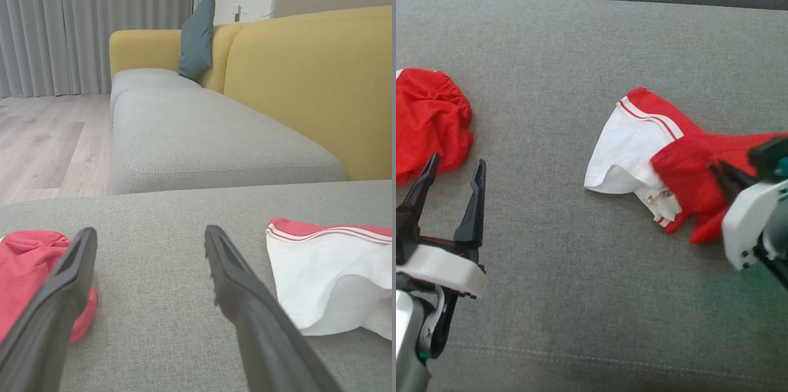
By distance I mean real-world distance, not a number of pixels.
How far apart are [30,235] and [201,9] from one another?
1902mm

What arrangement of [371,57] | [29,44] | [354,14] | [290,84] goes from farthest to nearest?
[29,44] → [290,84] → [354,14] → [371,57]

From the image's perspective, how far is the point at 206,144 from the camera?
2.308 feet

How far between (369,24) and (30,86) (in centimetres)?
357.6

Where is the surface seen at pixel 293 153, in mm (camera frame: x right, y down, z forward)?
(229, -100, 716)

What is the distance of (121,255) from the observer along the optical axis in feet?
0.961

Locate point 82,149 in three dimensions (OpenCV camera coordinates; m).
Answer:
(-0.702, -0.288, 1.638)

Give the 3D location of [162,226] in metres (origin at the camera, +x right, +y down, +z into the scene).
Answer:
(-0.042, 0.039, 0.350)

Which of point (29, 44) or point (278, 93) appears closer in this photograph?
point (278, 93)

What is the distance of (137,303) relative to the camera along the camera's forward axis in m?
0.239

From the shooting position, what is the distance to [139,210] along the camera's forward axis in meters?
0.388

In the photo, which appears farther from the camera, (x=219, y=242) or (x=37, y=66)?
(x=37, y=66)

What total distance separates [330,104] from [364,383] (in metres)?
0.781

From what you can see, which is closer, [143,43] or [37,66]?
[143,43]

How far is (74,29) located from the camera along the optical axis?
3061mm

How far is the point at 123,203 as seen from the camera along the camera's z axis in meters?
0.412

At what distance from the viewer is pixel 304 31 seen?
0.968m

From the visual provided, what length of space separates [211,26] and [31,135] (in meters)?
1.402

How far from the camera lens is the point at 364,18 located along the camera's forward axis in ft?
2.483

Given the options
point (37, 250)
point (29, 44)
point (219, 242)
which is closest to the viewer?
point (219, 242)

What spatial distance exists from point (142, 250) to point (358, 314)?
0.201 metres

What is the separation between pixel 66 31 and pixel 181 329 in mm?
3769

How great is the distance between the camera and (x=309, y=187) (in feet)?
1.611
